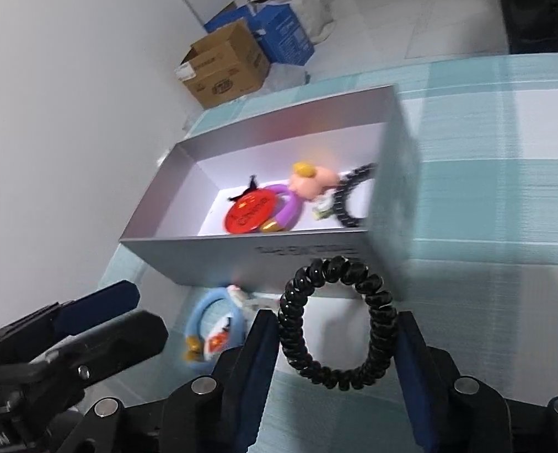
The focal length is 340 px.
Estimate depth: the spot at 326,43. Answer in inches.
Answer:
About 54.9 inches.
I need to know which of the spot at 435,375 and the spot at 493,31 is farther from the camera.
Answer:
The spot at 493,31.
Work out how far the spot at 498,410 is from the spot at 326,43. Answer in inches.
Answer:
About 63.3 inches.
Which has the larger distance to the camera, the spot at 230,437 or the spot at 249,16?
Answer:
The spot at 249,16.
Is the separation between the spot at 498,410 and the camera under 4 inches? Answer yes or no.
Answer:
Yes.
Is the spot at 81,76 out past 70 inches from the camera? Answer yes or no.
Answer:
No.
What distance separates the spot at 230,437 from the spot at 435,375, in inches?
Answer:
About 2.1 inches.
